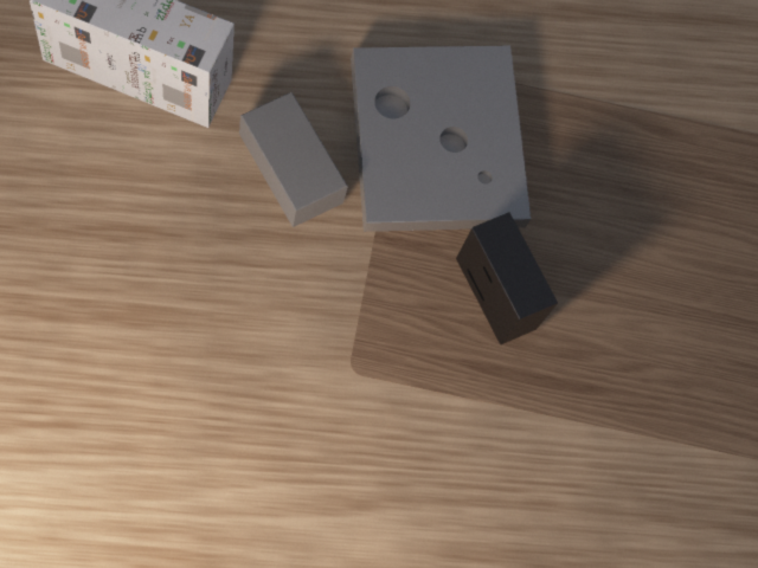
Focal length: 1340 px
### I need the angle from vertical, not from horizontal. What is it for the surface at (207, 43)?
90°

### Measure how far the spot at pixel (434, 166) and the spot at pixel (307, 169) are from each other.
9.6 cm

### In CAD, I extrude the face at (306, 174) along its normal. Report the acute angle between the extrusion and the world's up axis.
0°

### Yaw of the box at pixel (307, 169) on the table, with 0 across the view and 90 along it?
60°

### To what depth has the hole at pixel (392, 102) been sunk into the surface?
1.4 cm

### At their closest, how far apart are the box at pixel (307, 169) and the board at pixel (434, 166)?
1.3 cm

